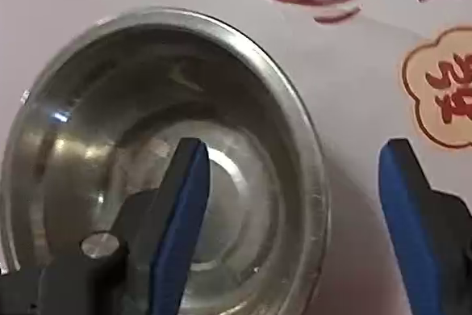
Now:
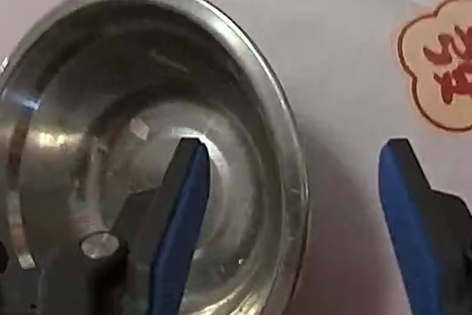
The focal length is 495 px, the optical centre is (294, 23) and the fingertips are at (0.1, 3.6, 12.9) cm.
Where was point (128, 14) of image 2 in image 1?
[154, 40]
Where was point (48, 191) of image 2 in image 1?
[70, 203]
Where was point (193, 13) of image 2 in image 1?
[220, 39]
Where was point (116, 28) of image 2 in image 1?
[142, 52]
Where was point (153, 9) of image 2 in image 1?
[180, 34]
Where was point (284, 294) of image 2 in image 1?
[302, 297]
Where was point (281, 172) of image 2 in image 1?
[303, 181]
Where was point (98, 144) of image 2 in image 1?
[119, 161]
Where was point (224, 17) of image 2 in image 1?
[251, 43]
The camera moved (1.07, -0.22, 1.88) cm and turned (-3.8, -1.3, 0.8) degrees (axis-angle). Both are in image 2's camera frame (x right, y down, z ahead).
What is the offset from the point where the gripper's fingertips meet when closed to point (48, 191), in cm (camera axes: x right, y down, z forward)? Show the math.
In image 1: (70, 203)
Lens distortion: too large to triangulate
Depth by eye ~ 19.1 cm
Right of the camera ~ -10.9 cm
Down from the camera ~ 7.4 cm
From the fingertips = (right, down, depth) - fingertips = (-10.9, 7.4, 19.1) - (0.1, 3.6, 12.9) = (-11.0, 3.8, 6.2) cm
Is that point where the fingertips would close? no
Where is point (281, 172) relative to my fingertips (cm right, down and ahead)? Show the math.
In image 1: (303, 181)
Lens distortion: small
Corrected for the turn = (303, 181) rotated by (3.8, 1.3, -0.8) degrees = (316, 145)
Parallax in x = 316 - 281 = 35 px
Pixels from centre = 316 - 294 = 22 px
Depth = (focal length * move right - pixels from centre * move ahead) / parallax = (495 * 1.07 - 22 * 1.88) / 35 = (529.65 - 41.36) / 35 = 488.29 / 35 = 14.0 cm
Right of the camera ~ -0.4 cm
Down from the camera ~ 4.4 cm
From the fingertips = (right, down, depth) - fingertips = (-0.4, 4.4, 14.0) - (0.1, 3.6, 12.9) = (-0.5, 0.8, 1.1) cm
Is that point where the fingertips would close? maybe
